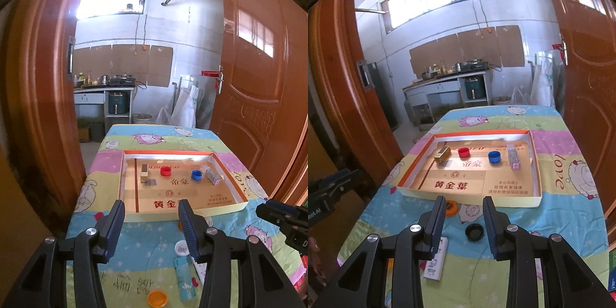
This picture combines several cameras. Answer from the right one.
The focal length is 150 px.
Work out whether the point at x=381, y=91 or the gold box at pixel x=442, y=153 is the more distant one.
point at x=381, y=91

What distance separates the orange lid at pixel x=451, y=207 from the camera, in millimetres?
259

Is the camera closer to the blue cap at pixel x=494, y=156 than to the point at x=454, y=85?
yes

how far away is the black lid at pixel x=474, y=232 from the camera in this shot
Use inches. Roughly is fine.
8

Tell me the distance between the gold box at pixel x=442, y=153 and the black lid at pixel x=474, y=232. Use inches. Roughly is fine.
9

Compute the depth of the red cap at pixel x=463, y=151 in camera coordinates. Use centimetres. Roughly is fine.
40

